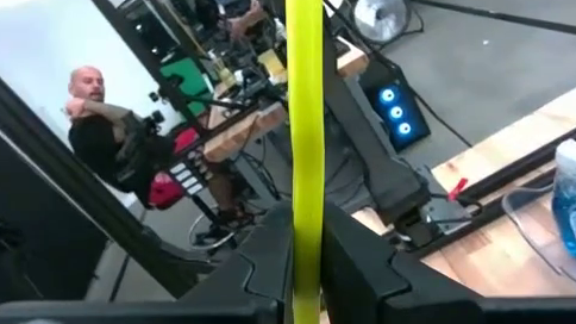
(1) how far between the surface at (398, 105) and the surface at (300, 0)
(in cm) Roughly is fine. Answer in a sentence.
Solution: The vector from the surface at (398, 105) to the surface at (300, 0) has a length of 223 cm.
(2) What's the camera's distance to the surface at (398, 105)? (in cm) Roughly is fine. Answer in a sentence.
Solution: From the lens, the surface at (398, 105) is about 220 cm away.
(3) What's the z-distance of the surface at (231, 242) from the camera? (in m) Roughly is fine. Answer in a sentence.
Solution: The surface at (231, 242) has a depth from the camera of 2.33 m.
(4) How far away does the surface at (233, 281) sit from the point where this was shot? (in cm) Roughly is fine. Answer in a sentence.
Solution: From the viewpoint of this photo, the surface at (233, 281) is 6 cm away.
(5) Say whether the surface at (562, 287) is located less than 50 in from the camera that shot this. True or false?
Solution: True.
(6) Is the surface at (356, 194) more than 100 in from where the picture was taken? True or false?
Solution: False.
